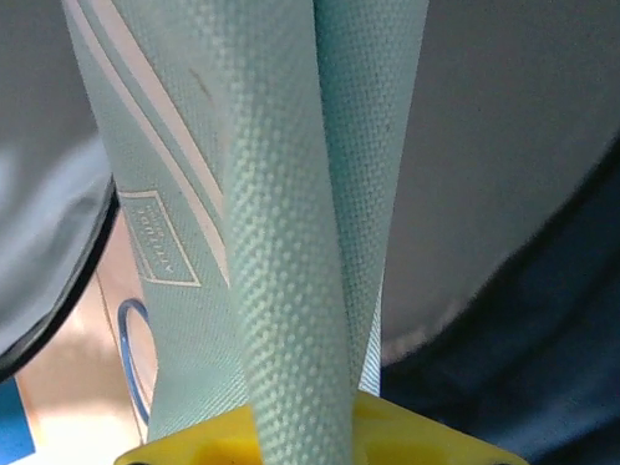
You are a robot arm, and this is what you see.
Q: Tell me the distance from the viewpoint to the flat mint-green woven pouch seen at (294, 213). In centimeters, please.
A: Approximately 5.7 centimeters.
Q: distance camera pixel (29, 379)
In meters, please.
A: Close to 0.687 meters.
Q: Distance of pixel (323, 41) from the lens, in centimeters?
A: 7.1 centimeters.
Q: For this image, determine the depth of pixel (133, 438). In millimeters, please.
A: It's roughly 775 millimeters from the lens.
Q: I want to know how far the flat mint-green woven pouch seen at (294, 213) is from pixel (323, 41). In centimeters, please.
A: They're about 3.0 centimeters apart.
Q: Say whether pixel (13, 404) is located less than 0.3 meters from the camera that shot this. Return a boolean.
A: False
